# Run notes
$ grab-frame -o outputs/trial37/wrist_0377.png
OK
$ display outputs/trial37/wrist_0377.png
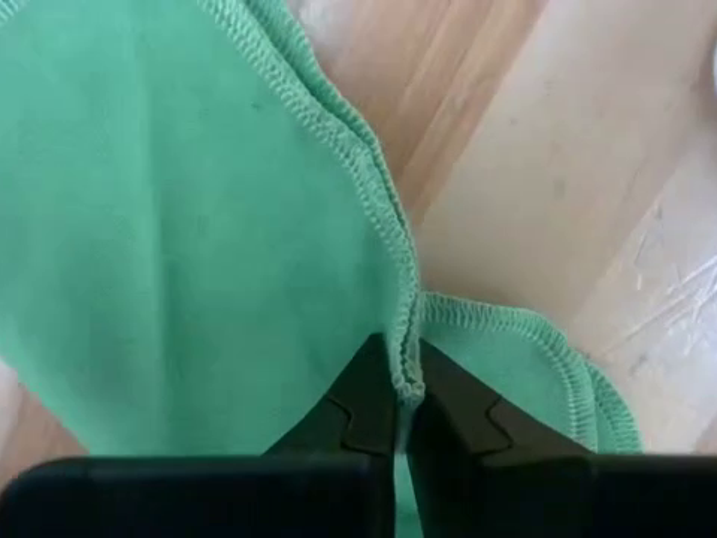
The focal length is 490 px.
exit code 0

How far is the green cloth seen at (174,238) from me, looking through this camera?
It's 10.9 cm away.
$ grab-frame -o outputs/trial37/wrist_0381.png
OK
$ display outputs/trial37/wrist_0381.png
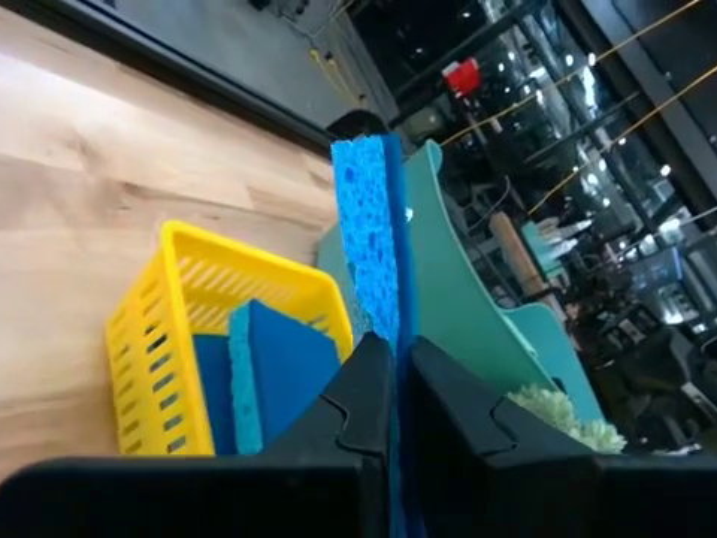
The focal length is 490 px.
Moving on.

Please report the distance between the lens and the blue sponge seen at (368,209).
That's 11.1 cm.
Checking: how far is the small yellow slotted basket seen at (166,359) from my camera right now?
It's roughly 16.5 cm from the lens.
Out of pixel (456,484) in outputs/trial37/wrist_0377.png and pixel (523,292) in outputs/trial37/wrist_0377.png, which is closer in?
Pixel (456,484) in outputs/trial37/wrist_0377.png is closer.
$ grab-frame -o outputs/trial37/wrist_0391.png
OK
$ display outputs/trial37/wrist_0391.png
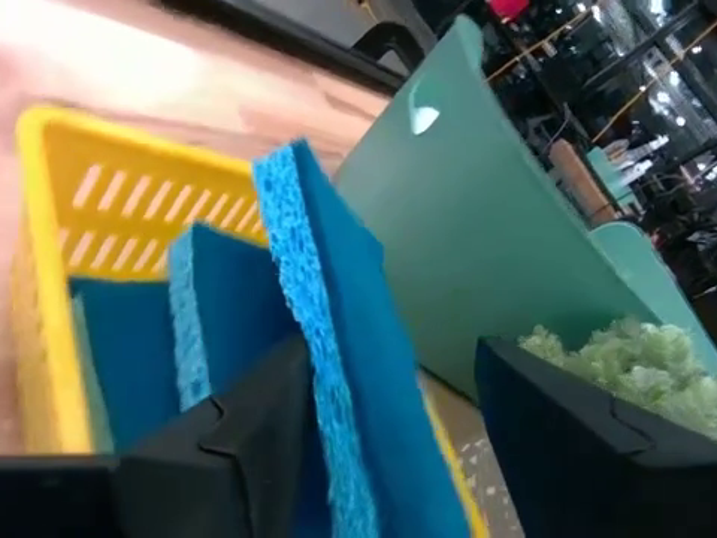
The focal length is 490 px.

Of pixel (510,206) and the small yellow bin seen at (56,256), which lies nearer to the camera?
The small yellow bin seen at (56,256).
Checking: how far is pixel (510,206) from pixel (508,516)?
Close to 11.6 cm.
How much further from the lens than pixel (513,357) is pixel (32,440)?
About 2.8 cm further away.
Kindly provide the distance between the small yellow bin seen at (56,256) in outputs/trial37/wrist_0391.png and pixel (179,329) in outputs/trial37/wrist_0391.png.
Roughly 3.5 cm.
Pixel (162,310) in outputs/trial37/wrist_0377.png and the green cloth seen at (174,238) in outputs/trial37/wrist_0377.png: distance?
That's roughly 1.8 cm.
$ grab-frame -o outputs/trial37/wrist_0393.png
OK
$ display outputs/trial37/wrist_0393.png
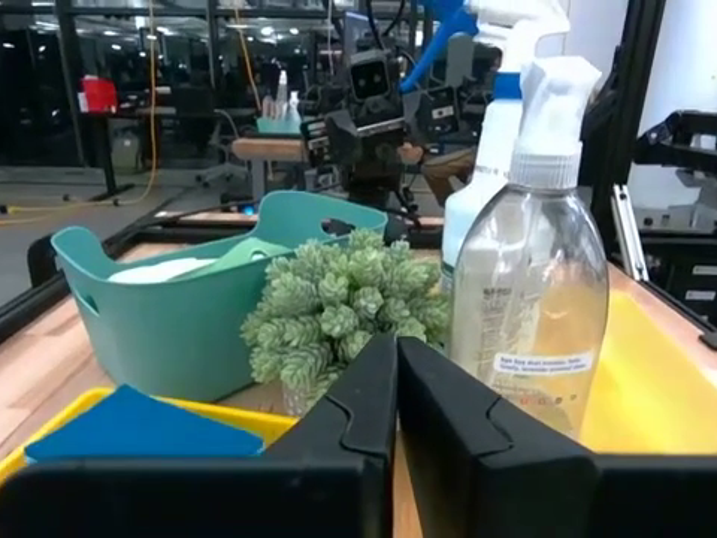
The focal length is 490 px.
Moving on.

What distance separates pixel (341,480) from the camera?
It's about 3.4 cm away.
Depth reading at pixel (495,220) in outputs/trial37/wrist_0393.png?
24.5 cm from the camera.
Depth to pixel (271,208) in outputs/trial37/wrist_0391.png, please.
It's roughly 11.7 cm from the lens.
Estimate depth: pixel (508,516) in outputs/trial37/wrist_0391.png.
Pixel (508,516) in outputs/trial37/wrist_0391.png sits about 17.5 cm away.
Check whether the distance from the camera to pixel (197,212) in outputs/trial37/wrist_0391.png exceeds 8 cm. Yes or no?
yes
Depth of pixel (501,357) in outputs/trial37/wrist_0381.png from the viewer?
Looks like 28.3 cm.
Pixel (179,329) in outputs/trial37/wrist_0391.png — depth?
Close to 12.4 cm.
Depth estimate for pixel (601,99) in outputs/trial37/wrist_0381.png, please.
Roughly 438.1 cm from the viewpoint.
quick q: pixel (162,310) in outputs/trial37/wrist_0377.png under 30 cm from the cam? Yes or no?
yes
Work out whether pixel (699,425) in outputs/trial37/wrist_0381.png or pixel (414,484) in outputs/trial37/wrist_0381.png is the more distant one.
It would be pixel (699,425) in outputs/trial37/wrist_0381.png.
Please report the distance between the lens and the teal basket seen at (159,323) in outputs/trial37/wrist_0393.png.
Approximately 33.0 cm.
